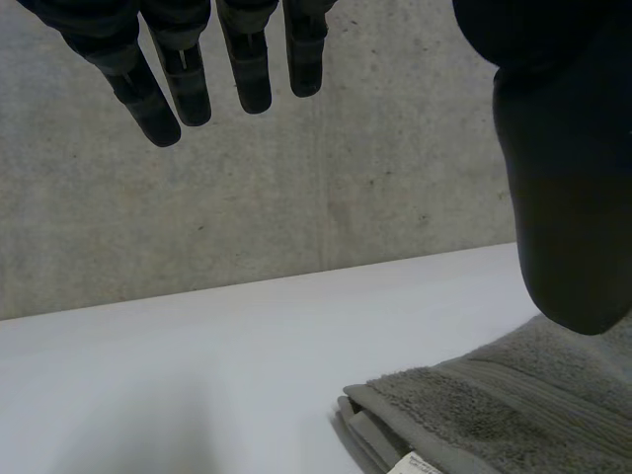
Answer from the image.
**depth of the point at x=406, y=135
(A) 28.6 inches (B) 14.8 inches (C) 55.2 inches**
A

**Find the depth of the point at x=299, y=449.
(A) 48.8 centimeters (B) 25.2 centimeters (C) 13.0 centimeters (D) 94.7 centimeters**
B

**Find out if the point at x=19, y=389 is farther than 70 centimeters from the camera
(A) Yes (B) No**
B

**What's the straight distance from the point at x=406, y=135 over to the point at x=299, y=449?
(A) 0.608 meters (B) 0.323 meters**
A

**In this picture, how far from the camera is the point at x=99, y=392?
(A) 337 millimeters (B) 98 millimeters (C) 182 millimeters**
A

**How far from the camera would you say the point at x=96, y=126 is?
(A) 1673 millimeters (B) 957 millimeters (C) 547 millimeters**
C

